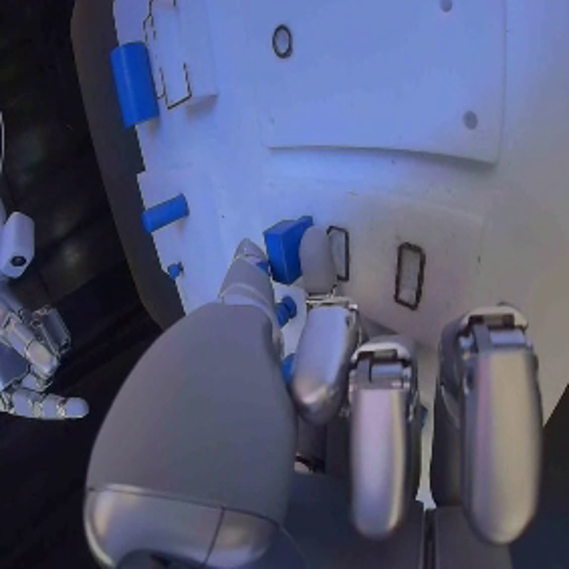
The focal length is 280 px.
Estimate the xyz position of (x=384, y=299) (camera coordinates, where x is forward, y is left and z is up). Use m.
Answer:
(0.123, -0.047, -0.005)

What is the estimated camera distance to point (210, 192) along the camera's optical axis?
0.664ft

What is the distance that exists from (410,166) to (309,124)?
0.047 m

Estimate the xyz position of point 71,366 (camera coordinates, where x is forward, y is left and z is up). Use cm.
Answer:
(90.7, 88.1, -25.5)

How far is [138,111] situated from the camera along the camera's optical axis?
19.8 centimetres

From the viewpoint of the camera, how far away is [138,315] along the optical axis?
117.3 centimetres

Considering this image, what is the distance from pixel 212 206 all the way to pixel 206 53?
9.2 cm

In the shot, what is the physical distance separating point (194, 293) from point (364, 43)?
245mm

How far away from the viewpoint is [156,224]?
20.3 cm

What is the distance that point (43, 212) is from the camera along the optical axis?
2.616ft

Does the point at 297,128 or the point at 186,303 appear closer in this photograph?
the point at 297,128

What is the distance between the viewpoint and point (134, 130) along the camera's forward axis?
279 millimetres

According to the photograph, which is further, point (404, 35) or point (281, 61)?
point (281, 61)

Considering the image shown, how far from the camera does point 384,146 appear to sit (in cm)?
9.7

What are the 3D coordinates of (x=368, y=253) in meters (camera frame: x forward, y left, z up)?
(0.121, -0.038, 0.012)

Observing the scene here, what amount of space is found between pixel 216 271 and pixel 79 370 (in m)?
1.012

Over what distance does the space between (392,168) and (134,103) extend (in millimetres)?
208

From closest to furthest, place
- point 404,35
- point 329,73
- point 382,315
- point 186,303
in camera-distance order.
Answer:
point 404,35 → point 329,73 → point 382,315 → point 186,303

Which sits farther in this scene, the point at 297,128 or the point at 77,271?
the point at 77,271

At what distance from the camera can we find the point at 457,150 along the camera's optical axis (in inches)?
3.12

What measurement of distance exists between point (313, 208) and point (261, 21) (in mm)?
80

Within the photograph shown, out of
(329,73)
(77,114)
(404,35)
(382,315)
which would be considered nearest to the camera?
(404,35)

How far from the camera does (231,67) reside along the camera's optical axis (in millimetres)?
143
